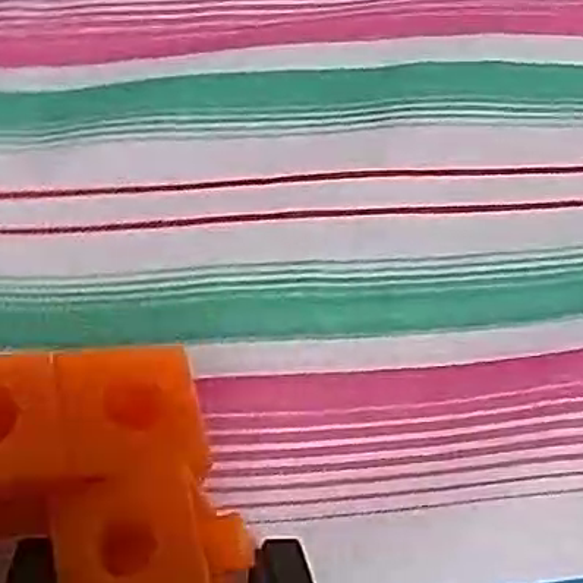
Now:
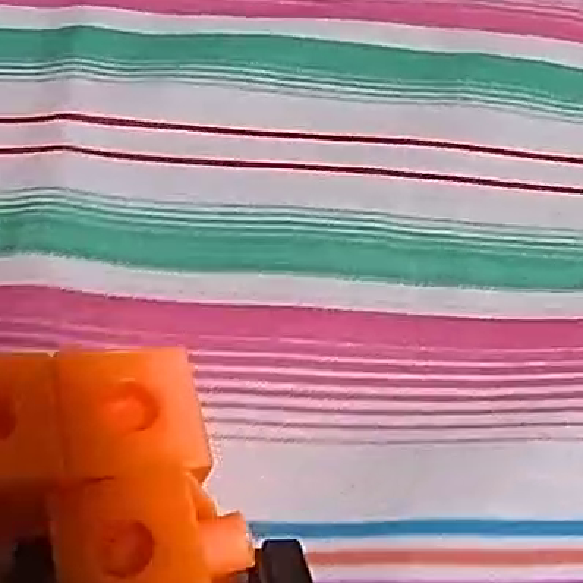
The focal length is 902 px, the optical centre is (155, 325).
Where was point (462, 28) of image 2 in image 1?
[402, 36]
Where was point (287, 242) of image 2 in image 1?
[215, 306]
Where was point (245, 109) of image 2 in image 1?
[166, 162]
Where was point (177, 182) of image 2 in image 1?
[98, 252]
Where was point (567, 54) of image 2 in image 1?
[523, 49]
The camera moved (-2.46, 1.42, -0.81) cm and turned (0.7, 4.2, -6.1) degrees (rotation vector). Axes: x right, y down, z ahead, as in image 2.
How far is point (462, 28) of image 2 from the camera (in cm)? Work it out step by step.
In image 1: (402, 36)
Lens distortion: too large to triangulate
Estimated depth ~ 18.5 cm
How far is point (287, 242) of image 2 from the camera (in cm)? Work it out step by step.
In image 1: (215, 306)
Lens distortion: small
With the camera's turn undone = (215, 306) rotated by (-0.7, -4.2, 6.1) degrees = (150, 320)
Shift in x = 150 - 287 = -137 px
Pixels from centre = 150 - 155 = -5 px
Depth = (focal length * move right - pixels from centre * move ahead) / shift = (902 * (-2.46) - (-5) * (-0.81)) / (-137) = (-2218.92 - 4.05) / (-137) = -2222.97 / (-137) = 16.2 cm
